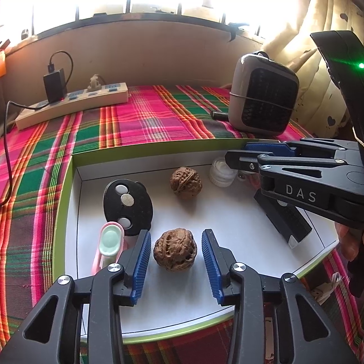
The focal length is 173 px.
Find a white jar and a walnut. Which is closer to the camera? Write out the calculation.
White jar: at (222, 172), depth: about 16.0 cm
Walnut: at (175, 249), depth: about 9.8 cm
Compare the depths: 9.8 < 16.0
Answer: walnut
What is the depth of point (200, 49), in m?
0.369
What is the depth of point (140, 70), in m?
0.383
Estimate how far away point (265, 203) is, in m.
0.144
